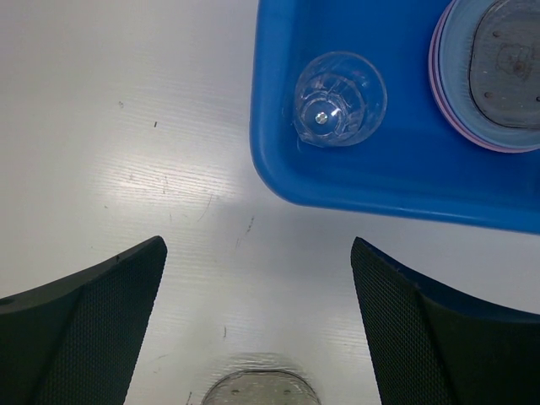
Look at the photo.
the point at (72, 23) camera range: 14 inches
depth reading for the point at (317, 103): 15 inches
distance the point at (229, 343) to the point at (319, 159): 9 inches
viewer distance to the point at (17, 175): 14 inches
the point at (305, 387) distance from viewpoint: 16 inches
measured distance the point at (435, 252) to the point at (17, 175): 19 inches
